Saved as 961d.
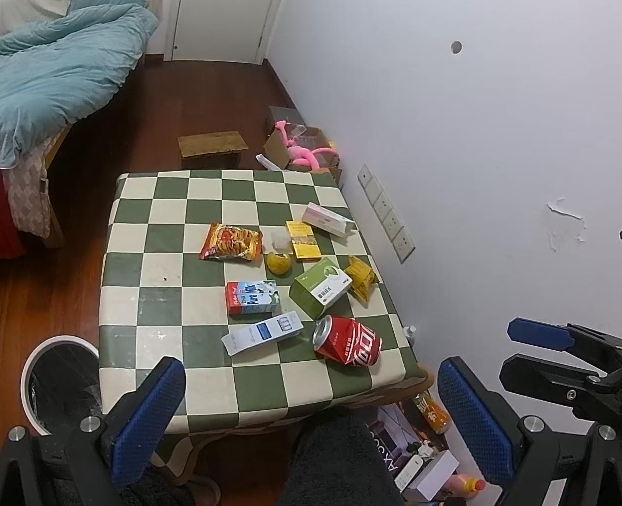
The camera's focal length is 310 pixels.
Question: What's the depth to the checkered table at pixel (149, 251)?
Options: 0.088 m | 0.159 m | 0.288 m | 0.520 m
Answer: 0.520 m

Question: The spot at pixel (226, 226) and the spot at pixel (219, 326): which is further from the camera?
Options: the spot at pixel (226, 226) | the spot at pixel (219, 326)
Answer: the spot at pixel (226, 226)

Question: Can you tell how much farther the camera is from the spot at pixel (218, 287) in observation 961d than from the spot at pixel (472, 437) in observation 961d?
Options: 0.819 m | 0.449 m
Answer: 0.449 m

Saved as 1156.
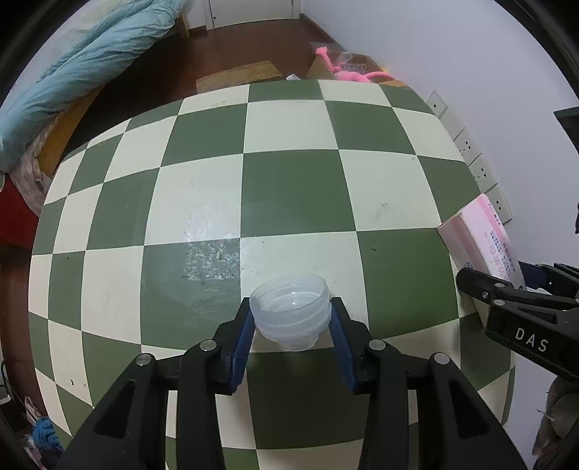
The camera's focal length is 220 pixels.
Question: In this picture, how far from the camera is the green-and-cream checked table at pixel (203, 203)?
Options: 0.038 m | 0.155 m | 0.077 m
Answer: 0.155 m

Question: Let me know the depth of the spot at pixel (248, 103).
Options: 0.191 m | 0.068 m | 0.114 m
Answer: 0.191 m

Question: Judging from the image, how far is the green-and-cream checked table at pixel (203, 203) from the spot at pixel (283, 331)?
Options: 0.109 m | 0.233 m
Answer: 0.109 m

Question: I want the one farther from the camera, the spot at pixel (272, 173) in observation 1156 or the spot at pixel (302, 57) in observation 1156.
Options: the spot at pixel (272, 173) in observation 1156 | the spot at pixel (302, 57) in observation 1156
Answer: the spot at pixel (302, 57) in observation 1156

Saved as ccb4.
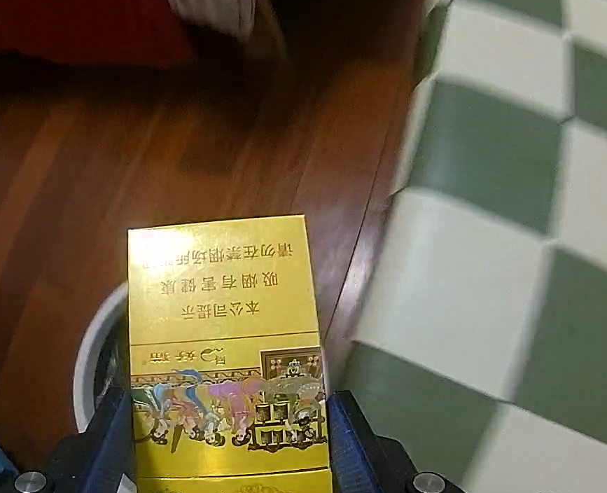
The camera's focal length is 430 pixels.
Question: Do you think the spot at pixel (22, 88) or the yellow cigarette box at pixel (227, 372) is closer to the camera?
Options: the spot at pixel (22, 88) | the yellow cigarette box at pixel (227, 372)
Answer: the yellow cigarette box at pixel (227, 372)

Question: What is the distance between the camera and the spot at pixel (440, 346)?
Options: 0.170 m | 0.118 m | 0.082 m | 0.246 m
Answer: 0.170 m

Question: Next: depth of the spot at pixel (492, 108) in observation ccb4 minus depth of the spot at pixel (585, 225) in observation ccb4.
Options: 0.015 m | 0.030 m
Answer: 0.030 m

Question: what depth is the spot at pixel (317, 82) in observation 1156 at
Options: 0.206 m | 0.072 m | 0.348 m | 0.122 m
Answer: 0.206 m

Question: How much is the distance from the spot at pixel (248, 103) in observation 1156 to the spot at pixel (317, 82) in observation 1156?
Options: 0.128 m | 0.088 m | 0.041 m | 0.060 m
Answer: 0.088 m

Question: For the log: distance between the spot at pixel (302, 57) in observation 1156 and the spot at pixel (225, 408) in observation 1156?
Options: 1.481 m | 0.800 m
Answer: 1.481 m

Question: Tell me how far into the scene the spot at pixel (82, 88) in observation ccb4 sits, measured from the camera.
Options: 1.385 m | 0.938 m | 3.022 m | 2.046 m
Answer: 0.938 m

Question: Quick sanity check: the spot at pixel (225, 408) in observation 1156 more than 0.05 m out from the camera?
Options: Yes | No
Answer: Yes

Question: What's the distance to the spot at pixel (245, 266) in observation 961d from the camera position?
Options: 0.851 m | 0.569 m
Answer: 0.569 m

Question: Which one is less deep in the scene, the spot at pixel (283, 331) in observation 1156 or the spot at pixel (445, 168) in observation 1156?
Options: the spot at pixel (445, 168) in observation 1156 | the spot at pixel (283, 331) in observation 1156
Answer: the spot at pixel (283, 331) in observation 1156

